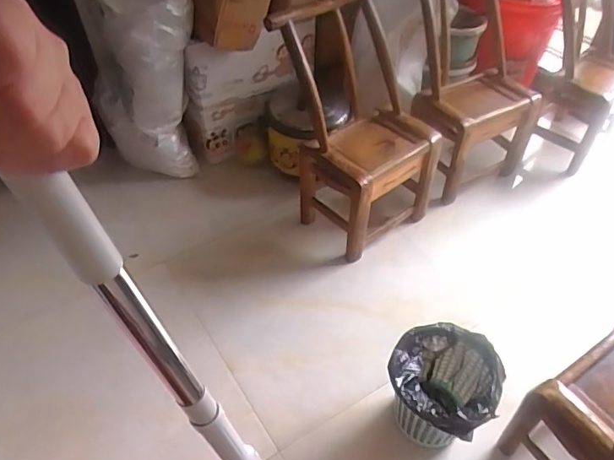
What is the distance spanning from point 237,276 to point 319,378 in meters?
0.492

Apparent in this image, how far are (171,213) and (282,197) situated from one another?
0.403 meters

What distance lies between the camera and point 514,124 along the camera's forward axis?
165.0 centimetres

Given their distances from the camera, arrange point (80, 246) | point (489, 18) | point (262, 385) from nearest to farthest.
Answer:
1. point (80, 246)
2. point (262, 385)
3. point (489, 18)

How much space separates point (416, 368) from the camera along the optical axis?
1.083 metres

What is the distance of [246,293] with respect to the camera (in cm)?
157.3

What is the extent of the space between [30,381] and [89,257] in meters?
1.324

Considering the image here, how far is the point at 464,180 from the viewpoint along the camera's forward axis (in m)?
1.723

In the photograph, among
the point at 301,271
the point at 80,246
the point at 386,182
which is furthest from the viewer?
the point at 301,271

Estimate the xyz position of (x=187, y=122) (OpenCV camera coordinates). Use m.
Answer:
(-0.419, -0.377, 1.807)

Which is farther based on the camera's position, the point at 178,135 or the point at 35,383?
the point at 178,135

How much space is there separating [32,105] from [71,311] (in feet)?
4.543

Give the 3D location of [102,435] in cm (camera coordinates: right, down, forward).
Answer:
(-52.0, 52.8, 123.4)

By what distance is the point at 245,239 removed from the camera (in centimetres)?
173.5

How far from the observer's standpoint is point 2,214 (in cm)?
153.0

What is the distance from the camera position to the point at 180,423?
46.74 inches

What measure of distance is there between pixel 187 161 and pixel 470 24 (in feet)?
3.676

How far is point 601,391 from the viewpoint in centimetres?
94.2

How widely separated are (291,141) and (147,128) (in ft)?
1.607

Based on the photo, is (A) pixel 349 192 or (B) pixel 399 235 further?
(B) pixel 399 235

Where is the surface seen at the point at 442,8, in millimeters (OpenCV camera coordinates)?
(410, -659, 1487)

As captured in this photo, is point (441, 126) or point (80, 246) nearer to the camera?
point (80, 246)

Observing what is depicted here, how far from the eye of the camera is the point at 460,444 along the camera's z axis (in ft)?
3.742
